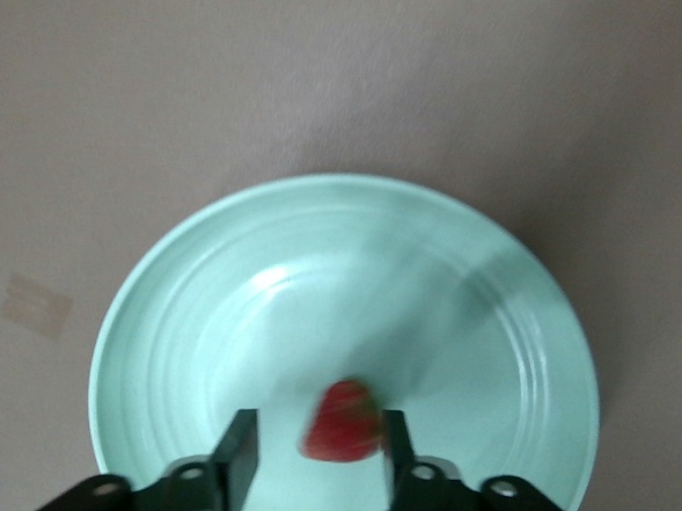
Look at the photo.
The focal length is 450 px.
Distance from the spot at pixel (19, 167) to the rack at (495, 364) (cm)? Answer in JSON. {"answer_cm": null}
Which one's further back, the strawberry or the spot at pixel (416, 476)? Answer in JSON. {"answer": "strawberry"}
